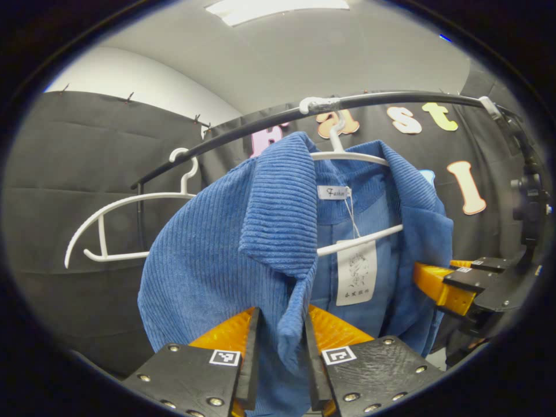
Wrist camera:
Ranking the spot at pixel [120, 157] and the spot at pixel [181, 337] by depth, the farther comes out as the spot at pixel [120, 157].
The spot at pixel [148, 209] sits 77.2 cm from the camera.
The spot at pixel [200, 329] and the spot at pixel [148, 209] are 90.6 cm apart.
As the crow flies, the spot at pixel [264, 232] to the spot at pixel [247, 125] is 20.2 cm.
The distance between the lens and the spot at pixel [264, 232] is 9.3 cm.
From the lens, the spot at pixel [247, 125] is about 23.0 cm away.
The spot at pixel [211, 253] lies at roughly 12.1 cm from the camera.
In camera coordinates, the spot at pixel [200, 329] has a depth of 9.8 cm.
